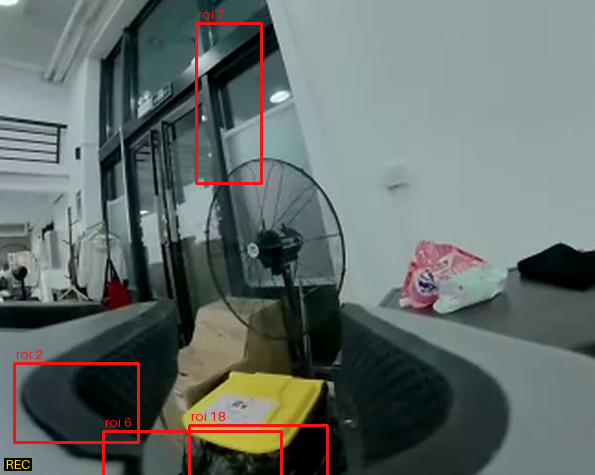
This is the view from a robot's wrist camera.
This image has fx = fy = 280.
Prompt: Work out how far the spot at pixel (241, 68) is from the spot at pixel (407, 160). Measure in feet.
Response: Approximately 5.5 ft

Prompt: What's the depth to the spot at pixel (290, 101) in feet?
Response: Approximately 5.7 ft

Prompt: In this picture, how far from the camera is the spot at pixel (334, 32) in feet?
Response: Approximately 3.9 ft

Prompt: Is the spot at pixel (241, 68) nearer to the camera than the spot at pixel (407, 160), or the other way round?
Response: The spot at pixel (407, 160)

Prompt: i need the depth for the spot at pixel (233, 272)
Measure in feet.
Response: Approximately 7.2 ft

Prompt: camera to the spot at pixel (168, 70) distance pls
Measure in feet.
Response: Approximately 8.4 ft

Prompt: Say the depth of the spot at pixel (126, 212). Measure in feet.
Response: Approximately 9.8 ft

